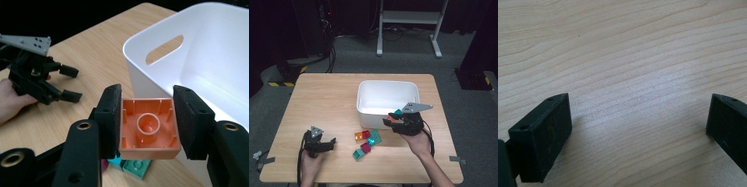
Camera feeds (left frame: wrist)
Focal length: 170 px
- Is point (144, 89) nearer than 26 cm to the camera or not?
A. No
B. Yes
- B
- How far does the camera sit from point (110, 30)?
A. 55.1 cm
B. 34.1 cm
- A
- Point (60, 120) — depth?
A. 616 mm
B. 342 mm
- B
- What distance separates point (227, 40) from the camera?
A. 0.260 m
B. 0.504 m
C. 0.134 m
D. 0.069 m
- A
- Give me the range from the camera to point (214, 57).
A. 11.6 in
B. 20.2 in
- A
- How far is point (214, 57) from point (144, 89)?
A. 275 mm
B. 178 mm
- B
